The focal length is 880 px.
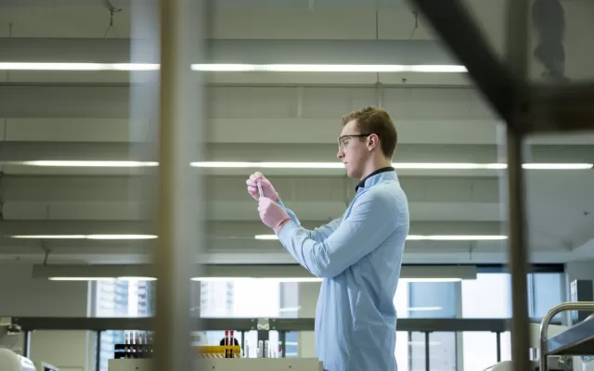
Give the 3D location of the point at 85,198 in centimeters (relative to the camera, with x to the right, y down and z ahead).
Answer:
(-254, 15, 1062)

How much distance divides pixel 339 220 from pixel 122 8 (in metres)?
4.48

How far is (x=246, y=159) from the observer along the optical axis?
841 centimetres

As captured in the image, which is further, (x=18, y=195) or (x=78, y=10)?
(x=18, y=195)

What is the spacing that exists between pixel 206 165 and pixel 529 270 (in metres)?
0.32

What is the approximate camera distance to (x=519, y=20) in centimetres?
97

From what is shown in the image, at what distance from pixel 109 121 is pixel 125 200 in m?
2.31

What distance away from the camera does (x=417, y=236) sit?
11281mm

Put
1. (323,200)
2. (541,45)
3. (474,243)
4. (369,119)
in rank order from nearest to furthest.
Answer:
(541,45) < (369,119) < (323,200) < (474,243)

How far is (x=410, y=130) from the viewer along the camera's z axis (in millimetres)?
8625

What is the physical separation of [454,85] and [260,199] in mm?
5792

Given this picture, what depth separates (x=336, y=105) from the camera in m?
7.23

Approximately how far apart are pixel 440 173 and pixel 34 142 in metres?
4.60

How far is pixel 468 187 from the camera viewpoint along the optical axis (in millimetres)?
10297

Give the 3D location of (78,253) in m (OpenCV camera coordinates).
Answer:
(-3.16, 0.99, 12.78)

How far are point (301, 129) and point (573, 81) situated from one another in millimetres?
7811

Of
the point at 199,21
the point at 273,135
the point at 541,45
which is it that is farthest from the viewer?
the point at 273,135

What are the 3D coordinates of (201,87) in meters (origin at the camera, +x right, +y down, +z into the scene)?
(-0.07, -0.07, 0.61)

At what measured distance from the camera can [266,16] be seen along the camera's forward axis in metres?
6.72

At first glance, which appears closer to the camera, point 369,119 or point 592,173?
point 369,119

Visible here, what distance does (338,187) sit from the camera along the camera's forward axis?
421 inches

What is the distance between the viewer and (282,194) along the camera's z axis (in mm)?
10859

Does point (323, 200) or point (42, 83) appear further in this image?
point (323, 200)
